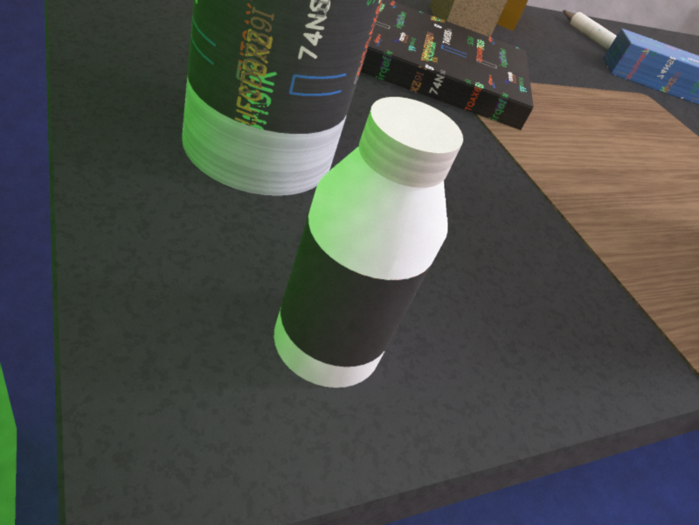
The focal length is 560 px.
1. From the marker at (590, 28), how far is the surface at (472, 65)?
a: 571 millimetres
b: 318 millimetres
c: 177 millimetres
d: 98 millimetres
b
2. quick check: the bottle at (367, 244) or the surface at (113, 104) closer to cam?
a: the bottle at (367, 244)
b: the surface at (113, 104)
a
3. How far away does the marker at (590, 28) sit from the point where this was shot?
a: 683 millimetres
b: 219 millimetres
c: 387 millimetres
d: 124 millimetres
a
